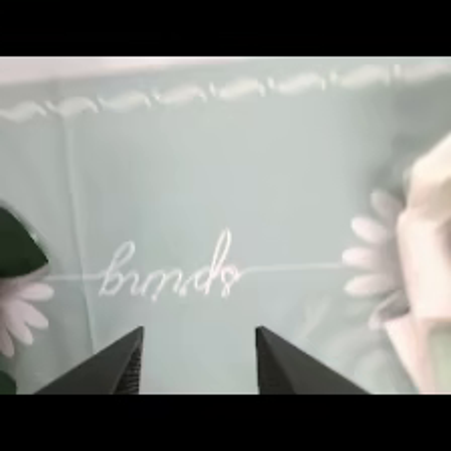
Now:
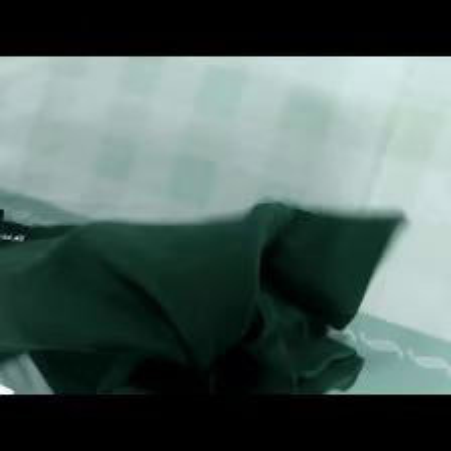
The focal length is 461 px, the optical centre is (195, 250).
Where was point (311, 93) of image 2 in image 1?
out of view
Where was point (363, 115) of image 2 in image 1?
out of view
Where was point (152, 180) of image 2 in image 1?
out of view
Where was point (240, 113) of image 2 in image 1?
out of view
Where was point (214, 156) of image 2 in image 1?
out of view
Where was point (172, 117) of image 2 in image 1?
out of view
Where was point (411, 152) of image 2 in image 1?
out of view
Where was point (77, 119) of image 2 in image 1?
out of view
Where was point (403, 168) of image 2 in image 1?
out of view
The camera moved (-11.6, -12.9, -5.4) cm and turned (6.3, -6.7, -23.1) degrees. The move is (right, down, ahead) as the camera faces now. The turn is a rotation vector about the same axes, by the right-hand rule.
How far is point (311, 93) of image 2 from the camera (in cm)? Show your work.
Same point in image 1: out of view, so can't triangulate
Depth by eye ≈ 38.2 cm
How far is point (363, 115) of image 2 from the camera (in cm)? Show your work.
Same point in image 1: out of view, so can't triangulate
Depth by eye ≈ 37.1 cm
